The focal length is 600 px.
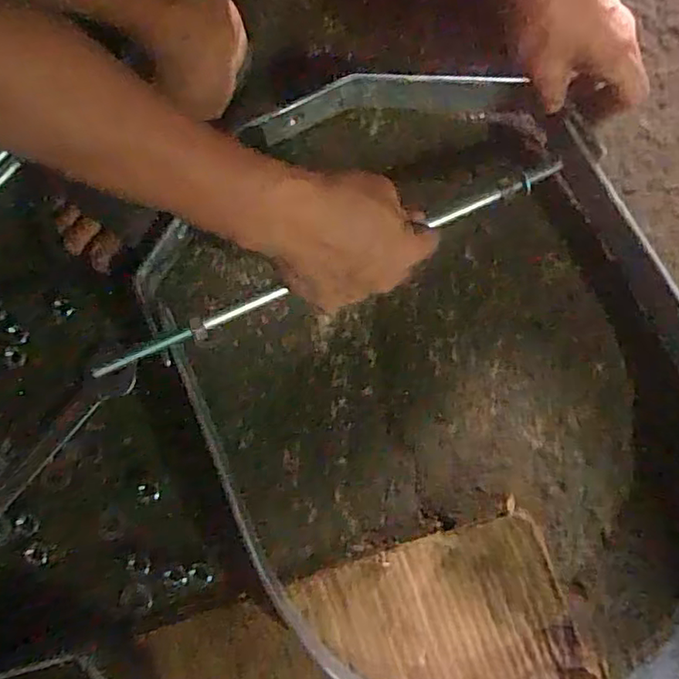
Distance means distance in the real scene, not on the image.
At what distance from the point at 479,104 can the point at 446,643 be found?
1.487 ft

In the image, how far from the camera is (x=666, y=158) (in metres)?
0.55

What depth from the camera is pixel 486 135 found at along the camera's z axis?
1.821 feet

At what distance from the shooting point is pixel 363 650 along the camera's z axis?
0.46 meters

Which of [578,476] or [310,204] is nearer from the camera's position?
[310,204]

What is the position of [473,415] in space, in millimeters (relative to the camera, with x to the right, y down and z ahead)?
(109, 62, 504)

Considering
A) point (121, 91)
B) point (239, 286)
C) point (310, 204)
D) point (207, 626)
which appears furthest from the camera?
point (239, 286)

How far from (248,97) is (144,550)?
41.2 cm

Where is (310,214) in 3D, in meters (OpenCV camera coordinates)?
(-0.019, -0.080, 0.382)

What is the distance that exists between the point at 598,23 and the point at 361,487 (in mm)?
380

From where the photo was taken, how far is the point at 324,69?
586 mm

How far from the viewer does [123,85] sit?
1.069 feet

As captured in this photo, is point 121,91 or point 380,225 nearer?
point 121,91

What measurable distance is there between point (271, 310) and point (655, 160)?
36.2 cm

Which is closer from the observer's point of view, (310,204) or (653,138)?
(310,204)

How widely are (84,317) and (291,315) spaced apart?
18.6cm

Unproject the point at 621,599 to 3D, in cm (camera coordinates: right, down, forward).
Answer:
(21.5, 20.0, 47.9)

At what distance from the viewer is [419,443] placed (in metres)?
0.50

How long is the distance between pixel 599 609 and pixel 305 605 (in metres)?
0.23

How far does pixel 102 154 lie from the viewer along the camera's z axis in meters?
0.33

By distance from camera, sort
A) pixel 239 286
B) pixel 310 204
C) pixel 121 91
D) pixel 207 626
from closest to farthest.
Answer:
pixel 121 91 < pixel 310 204 < pixel 207 626 < pixel 239 286

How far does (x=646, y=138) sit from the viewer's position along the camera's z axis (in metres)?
0.55

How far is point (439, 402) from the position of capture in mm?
506
